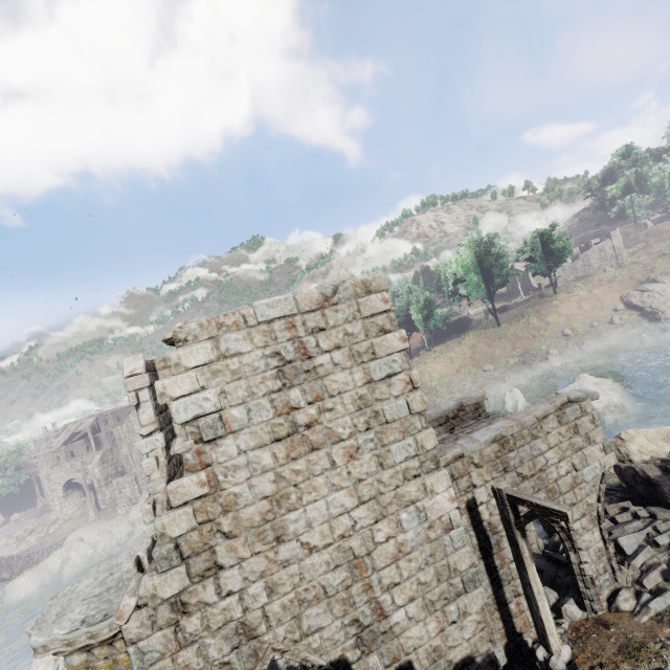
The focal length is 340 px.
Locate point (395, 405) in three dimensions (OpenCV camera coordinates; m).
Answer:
(1.19, 1.39, 6.60)

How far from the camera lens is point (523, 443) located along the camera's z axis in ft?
28.9

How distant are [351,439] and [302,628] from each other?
3.25 metres

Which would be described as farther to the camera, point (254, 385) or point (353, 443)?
point (353, 443)

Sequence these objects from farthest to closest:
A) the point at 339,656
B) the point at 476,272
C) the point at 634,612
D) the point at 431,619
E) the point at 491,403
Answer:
the point at 476,272 → the point at 491,403 → the point at 634,612 → the point at 431,619 → the point at 339,656

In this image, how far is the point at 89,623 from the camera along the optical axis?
17.0 ft

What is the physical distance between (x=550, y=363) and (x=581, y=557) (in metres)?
30.8

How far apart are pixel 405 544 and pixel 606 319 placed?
4452 cm

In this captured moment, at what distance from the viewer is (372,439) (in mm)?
6445

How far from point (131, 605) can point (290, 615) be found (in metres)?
2.51

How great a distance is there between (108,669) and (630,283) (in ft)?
179

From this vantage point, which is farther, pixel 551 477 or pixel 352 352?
pixel 551 477

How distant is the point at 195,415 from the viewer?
5.53 meters

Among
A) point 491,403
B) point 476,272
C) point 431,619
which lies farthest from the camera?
point 476,272

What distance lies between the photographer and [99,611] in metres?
5.39

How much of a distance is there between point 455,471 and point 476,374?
3243 centimetres

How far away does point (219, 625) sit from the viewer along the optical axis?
540 centimetres

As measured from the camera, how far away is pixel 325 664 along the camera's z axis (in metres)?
5.74

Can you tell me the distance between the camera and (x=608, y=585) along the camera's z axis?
9.17 meters

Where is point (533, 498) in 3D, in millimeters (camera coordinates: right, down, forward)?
(3821, 3156, 6453)

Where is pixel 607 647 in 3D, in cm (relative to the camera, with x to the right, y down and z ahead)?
(642, 735, 788)

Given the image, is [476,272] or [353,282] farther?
[476,272]

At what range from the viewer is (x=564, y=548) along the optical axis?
9.15 metres
